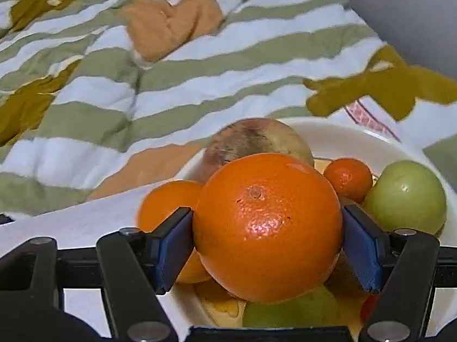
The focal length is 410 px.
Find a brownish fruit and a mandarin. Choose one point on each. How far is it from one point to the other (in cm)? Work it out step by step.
Brownish fruit: at (256, 135), depth ≈ 25.4 cm
Mandarin: at (268, 221), depth ≈ 12.8 cm
Difference across the image ≈ 2.5 cm
Depth difference = 25.4 - 12.8 = 12.6 cm
Total distance = √(difference across the image² + depth difference²) = √(2.5² + 12.6²) = 12.8 cm
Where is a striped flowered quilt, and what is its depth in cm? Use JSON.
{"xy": [31, 101], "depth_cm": 61.7}
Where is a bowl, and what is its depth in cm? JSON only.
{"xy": [331, 140], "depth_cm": 31.3}
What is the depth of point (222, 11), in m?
0.85
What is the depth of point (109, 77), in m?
0.65
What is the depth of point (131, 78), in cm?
69.1
